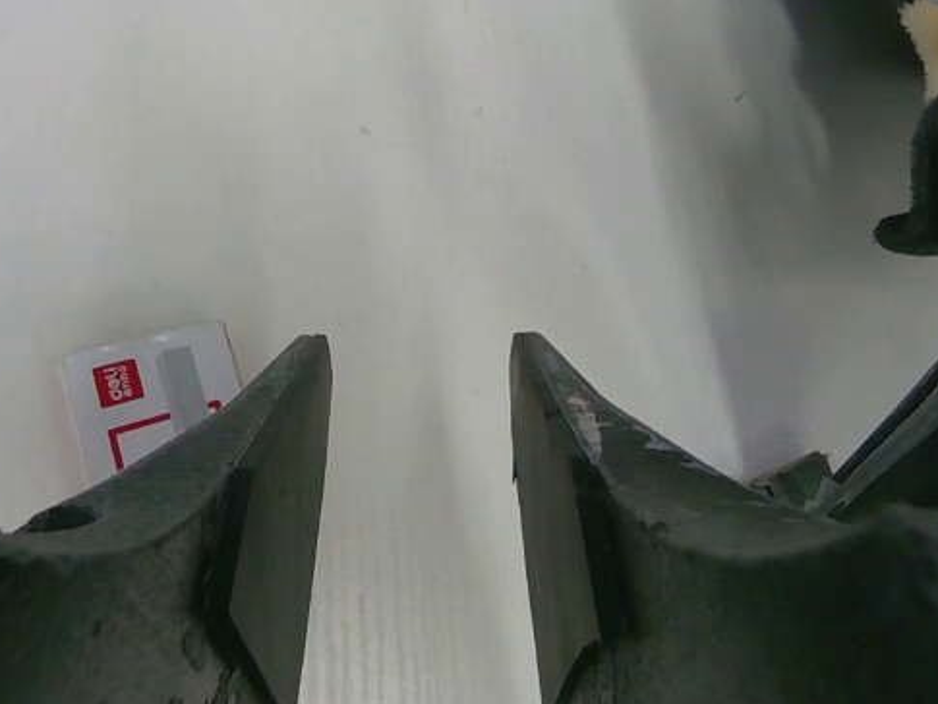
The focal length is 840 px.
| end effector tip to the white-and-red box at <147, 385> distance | 8.4 centimetres |
